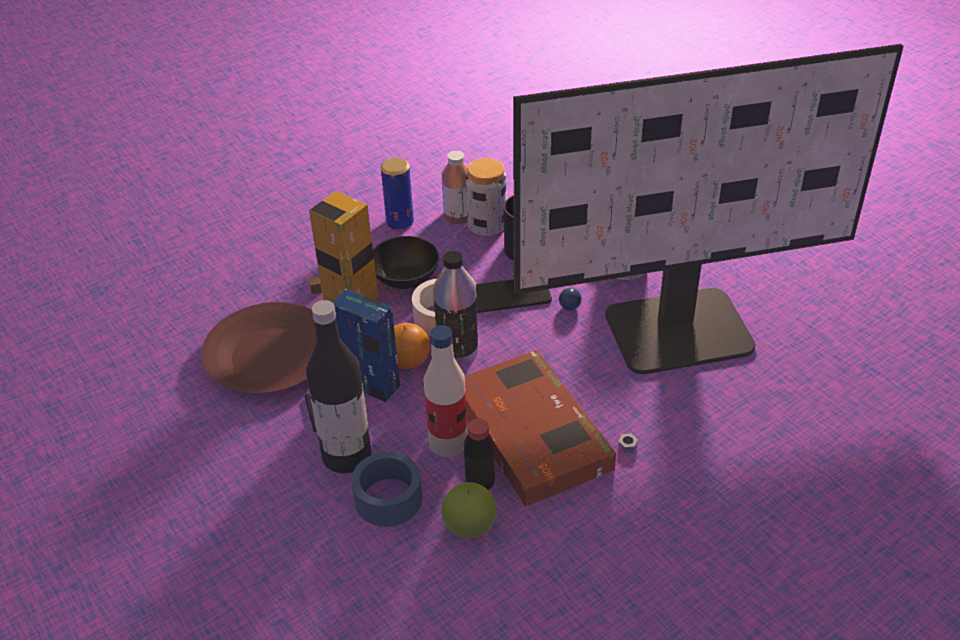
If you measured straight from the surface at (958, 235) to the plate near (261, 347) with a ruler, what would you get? 1.28 metres.
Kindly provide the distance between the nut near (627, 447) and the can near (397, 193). 0.67 metres.
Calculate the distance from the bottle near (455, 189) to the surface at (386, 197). 0.13 metres.
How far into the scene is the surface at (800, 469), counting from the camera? 1.66 metres.
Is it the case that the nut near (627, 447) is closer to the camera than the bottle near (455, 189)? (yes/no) Yes.
